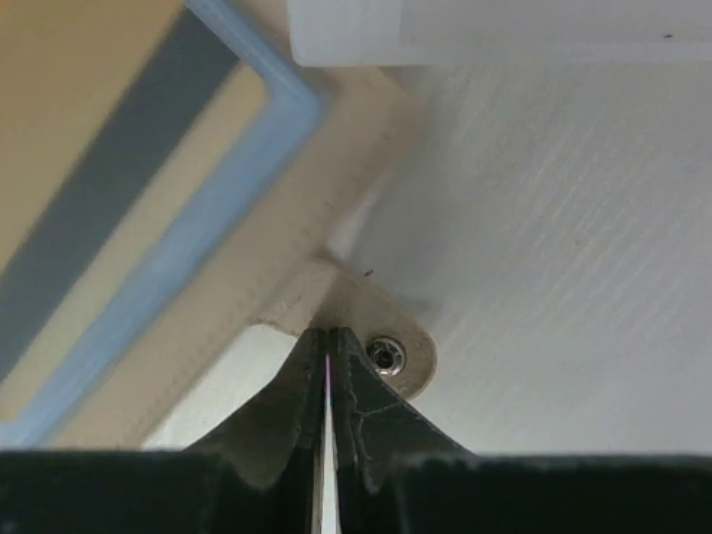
farther from camera (the spot at pixel (696, 368) vs the spot at pixel (94, 25)): The spot at pixel (696, 368)
farther from camera (the spot at pixel (74, 51) vs the spot at pixel (537, 229)): The spot at pixel (537, 229)
camera range to the spot at pixel (581, 284): 147 mm
the spot at pixel (446, 366) / the spot at pixel (74, 51) distance: 108 mm
viewer distance to the spot at pixel (637, 420): 167 mm
the spot at pixel (446, 366) distance to camera: 157 mm
